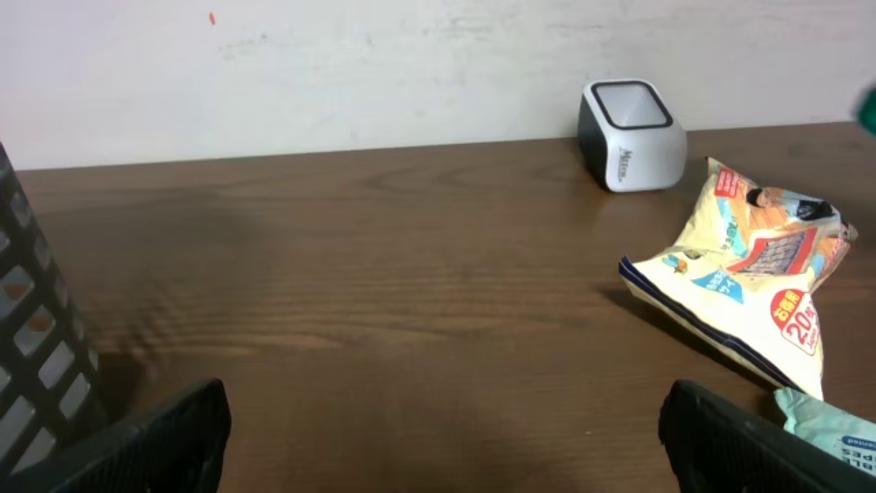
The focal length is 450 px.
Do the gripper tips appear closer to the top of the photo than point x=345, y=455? yes
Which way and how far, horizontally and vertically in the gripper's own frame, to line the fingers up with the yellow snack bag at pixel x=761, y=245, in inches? right: 9.5 / down: 2.9
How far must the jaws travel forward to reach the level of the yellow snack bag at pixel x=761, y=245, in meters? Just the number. 0.229
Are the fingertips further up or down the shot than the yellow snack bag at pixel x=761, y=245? down
